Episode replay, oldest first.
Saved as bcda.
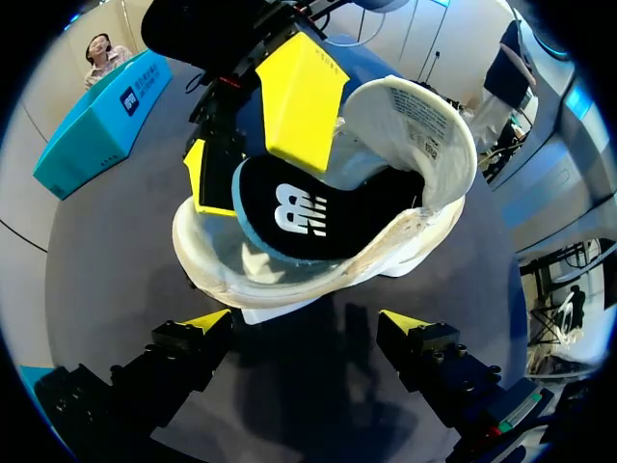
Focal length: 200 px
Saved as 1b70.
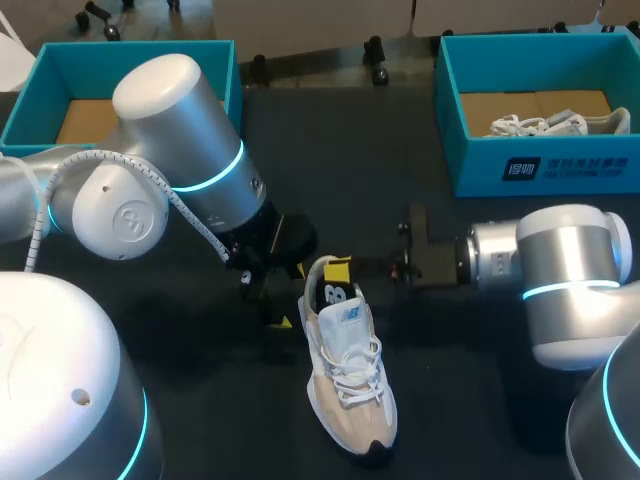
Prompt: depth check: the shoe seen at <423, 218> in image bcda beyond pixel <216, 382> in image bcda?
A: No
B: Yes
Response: A

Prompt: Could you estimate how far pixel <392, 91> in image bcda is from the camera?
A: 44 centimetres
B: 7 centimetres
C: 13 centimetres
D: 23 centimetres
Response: B

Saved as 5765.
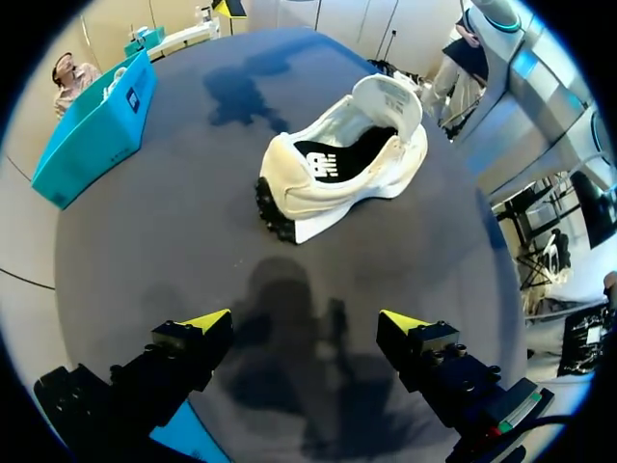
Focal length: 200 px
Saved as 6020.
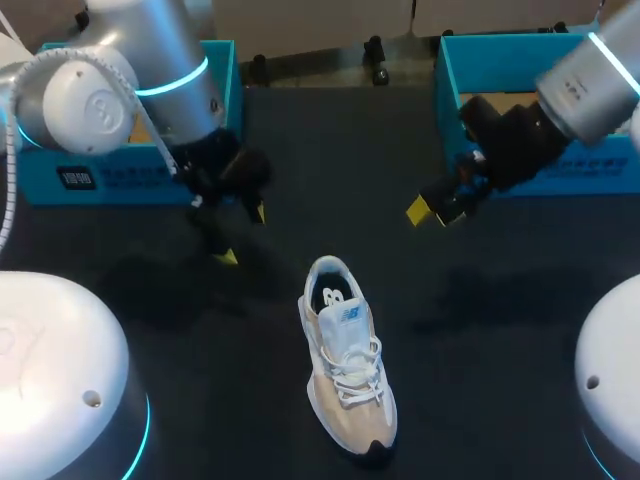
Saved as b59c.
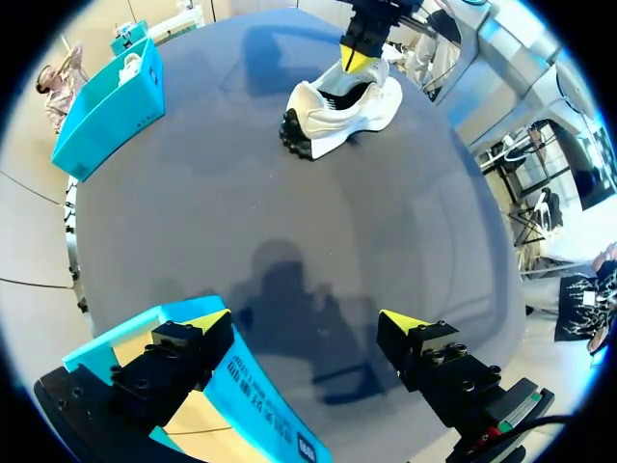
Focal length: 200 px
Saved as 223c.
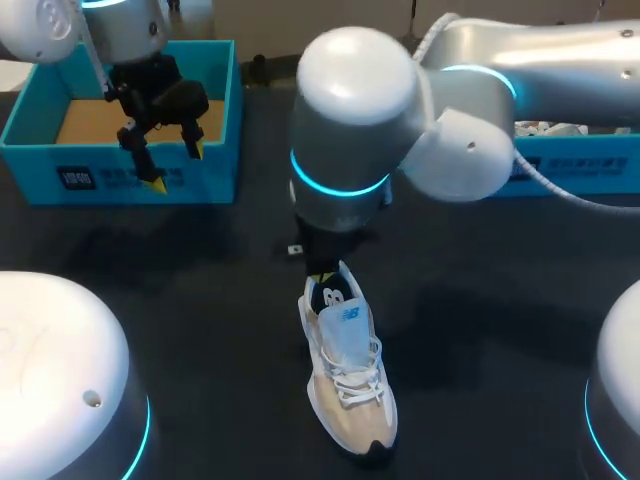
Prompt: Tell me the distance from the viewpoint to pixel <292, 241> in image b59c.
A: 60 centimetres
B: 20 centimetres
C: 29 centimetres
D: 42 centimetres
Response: C

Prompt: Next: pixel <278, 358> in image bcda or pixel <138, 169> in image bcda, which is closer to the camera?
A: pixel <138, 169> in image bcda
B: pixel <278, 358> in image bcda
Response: B

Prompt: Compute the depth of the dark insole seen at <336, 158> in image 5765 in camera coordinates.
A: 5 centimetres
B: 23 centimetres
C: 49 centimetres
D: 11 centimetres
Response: B

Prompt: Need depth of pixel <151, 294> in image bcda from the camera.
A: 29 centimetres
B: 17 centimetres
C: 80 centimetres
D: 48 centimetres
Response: B

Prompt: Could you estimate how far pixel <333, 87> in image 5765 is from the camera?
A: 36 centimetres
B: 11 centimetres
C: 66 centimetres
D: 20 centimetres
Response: A

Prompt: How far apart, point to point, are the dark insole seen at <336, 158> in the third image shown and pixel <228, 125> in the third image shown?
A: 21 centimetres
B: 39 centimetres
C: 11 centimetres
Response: A

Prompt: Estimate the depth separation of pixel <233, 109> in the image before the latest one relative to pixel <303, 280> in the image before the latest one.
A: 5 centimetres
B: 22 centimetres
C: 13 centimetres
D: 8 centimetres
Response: A

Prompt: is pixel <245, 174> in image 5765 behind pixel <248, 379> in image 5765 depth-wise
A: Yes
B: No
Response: A

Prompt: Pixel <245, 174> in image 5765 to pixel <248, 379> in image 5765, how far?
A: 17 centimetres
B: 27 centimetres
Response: B

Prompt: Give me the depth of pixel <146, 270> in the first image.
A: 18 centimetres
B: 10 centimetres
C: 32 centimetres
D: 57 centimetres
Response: A

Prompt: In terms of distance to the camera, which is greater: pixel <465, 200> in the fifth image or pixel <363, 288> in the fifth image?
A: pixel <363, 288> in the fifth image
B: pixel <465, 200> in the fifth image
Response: B

